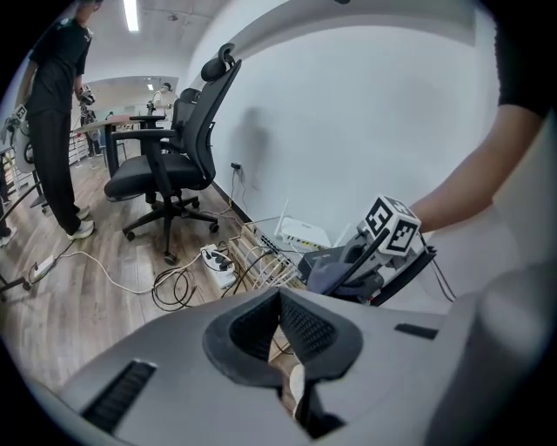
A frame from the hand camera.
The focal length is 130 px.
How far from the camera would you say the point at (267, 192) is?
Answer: 79.9 cm
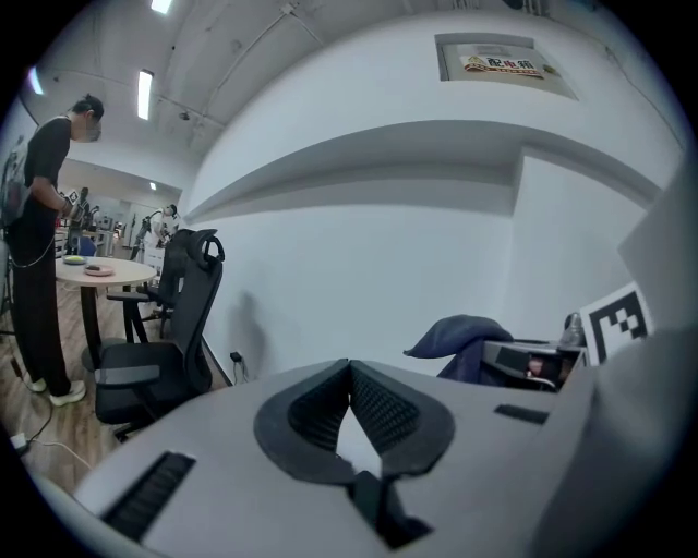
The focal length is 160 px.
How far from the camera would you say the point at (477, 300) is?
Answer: 35.8 cm
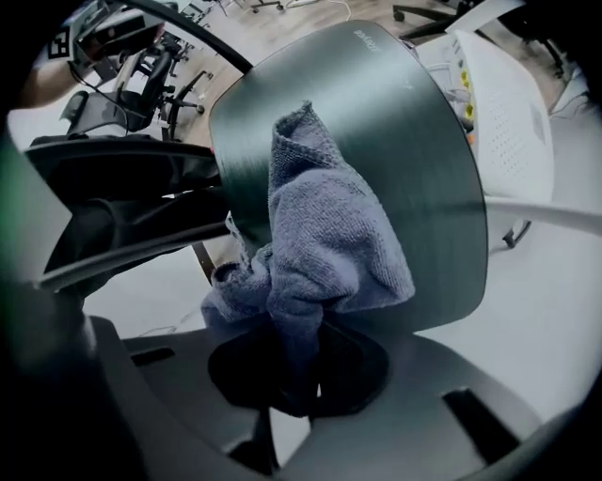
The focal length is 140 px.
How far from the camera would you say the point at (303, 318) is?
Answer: 8.3 cm
